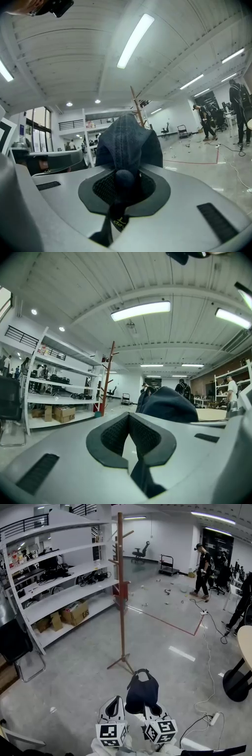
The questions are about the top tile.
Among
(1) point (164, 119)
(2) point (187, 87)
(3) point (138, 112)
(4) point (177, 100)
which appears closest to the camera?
(3) point (138, 112)

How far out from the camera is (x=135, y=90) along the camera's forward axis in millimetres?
3097

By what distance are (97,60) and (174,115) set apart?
530.3 cm

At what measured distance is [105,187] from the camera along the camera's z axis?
65 mm

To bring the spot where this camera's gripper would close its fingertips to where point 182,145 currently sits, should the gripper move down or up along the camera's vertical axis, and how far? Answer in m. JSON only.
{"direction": "down", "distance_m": 0.818}

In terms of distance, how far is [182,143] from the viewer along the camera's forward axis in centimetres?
302.6

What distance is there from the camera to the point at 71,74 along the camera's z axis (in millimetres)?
1449

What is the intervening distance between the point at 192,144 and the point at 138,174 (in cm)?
365.8

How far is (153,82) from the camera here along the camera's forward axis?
257.5 centimetres

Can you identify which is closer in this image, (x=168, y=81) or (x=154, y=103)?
(x=168, y=81)

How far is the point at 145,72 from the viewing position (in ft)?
6.857

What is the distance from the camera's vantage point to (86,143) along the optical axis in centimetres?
157.5

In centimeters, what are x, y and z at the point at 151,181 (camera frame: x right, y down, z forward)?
(2.5, 5.5, 6.2)

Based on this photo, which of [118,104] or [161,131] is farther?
[161,131]

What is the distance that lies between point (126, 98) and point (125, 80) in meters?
0.845

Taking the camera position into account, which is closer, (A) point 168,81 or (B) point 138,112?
(B) point 138,112

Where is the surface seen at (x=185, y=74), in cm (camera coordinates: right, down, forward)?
(259.1, -219.2, 232.0)

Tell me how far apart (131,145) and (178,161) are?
238.5 cm

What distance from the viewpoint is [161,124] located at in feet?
17.916

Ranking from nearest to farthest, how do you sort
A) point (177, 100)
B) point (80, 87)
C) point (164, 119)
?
1. point (80, 87)
2. point (177, 100)
3. point (164, 119)

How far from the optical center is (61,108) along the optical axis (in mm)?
2549

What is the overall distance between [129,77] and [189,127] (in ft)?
15.207

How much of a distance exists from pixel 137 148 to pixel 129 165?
23mm

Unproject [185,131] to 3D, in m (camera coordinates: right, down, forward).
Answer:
(3.653, 0.355, 3.935)

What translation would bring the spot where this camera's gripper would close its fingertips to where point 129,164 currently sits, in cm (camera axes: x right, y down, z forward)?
(1.4, -0.7, -2.6)

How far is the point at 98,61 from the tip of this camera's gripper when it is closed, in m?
2.137

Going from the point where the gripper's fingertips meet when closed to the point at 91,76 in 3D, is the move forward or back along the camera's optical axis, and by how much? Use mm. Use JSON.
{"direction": "forward", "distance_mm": 1656}
